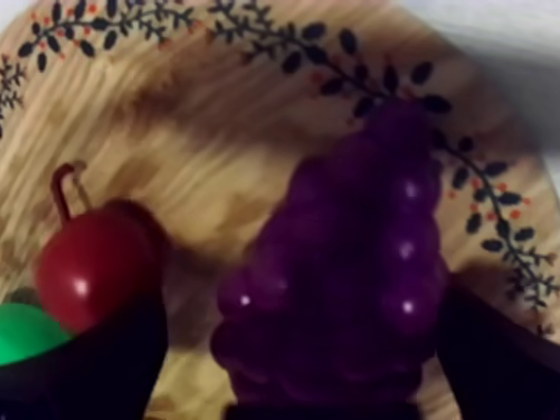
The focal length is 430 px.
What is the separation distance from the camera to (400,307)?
0.109 m

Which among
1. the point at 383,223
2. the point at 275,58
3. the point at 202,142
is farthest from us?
the point at 202,142

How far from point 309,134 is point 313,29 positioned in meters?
0.035

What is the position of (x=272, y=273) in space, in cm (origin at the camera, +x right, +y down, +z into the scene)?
(-0.2, 1.7, 11.3)

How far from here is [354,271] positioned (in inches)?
4.31

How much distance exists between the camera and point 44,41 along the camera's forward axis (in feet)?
0.470

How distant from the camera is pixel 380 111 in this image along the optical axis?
114 millimetres

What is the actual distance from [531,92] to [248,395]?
0.445 ft

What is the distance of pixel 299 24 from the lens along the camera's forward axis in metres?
0.124

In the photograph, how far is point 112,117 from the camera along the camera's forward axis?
0.154m

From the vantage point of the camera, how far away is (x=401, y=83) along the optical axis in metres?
0.124

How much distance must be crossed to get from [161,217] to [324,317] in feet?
0.282

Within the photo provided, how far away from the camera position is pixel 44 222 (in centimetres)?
18.4

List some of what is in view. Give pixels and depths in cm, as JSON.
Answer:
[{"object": "small red fruit", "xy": [95, 263], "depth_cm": 13.3}, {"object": "round wooden board", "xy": [196, 134], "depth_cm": 15.1}]

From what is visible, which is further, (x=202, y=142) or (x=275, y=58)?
(x=202, y=142)

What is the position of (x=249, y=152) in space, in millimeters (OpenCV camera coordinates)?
(-10, -20, 149)

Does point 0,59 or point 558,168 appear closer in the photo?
point 558,168

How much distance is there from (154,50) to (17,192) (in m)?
0.101
